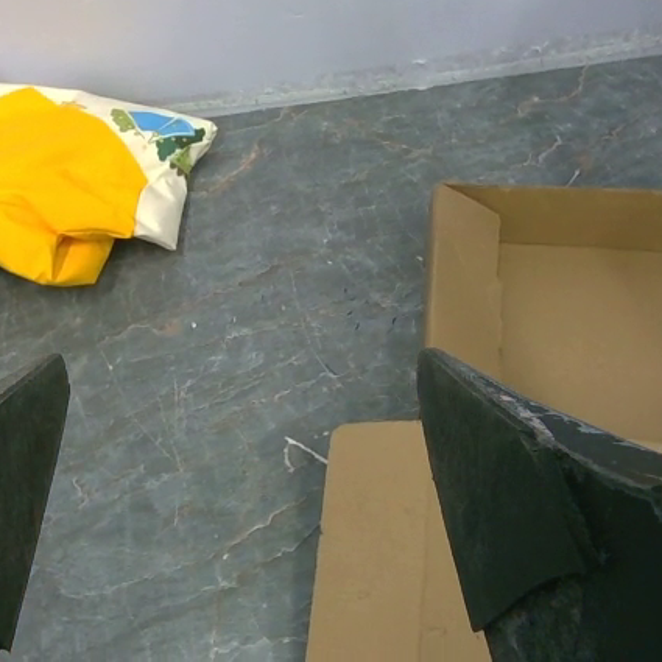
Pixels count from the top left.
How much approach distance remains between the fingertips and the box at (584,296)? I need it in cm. Close to 19.8 cm.
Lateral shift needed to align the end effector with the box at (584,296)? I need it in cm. It's 25.7 cm to the right.
